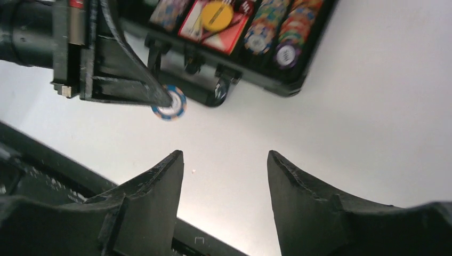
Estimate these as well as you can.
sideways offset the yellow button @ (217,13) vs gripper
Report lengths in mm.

Left by 14 mm

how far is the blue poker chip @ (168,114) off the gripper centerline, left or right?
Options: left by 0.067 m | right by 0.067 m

left by 0.067 m

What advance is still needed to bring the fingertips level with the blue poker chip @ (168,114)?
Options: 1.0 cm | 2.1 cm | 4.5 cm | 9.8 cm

9.8 cm

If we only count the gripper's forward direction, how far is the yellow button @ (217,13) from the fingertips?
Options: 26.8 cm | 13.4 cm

26.8 cm

